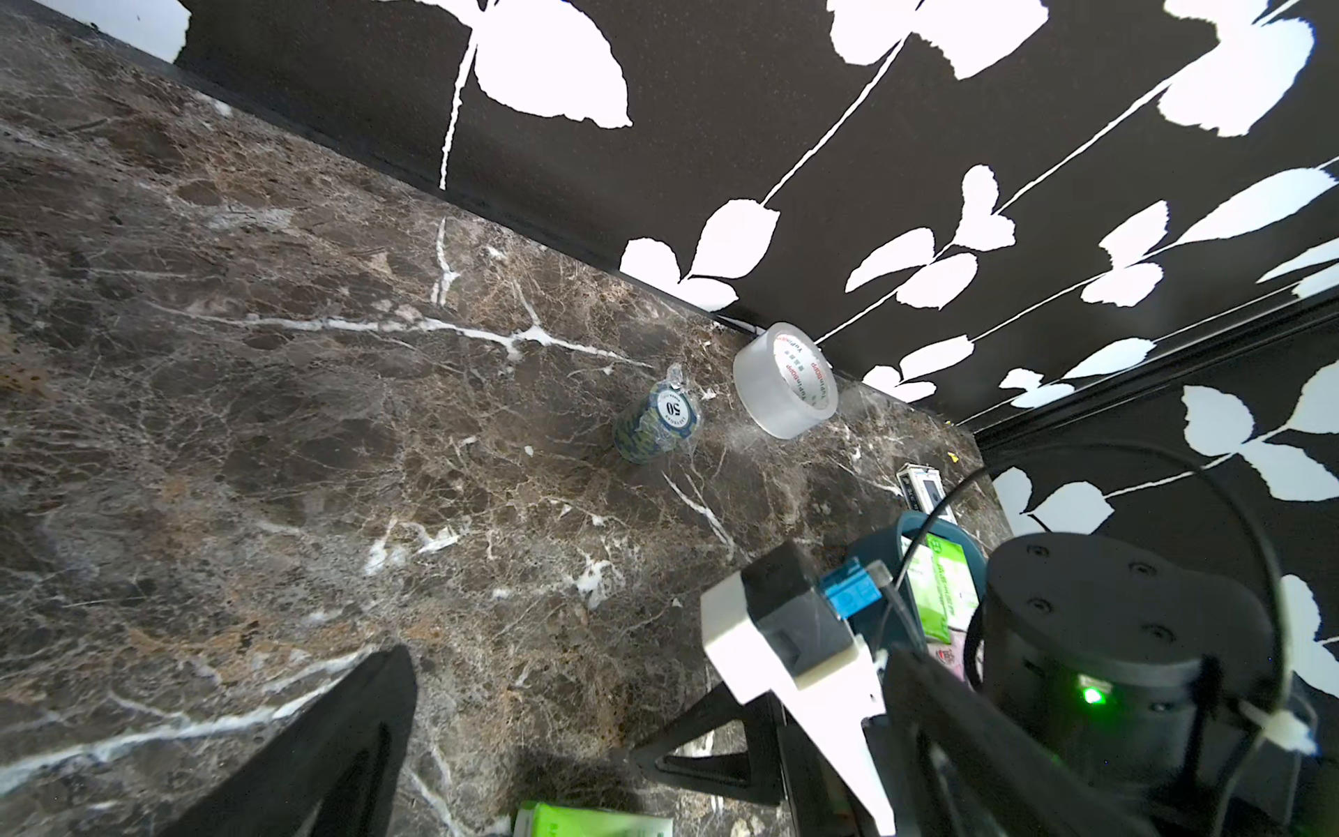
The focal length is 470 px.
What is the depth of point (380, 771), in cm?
8.3
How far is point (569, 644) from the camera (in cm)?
26.1
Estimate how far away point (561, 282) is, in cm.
37.4
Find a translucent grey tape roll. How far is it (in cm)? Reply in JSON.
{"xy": [764, 388], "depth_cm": 43.2}
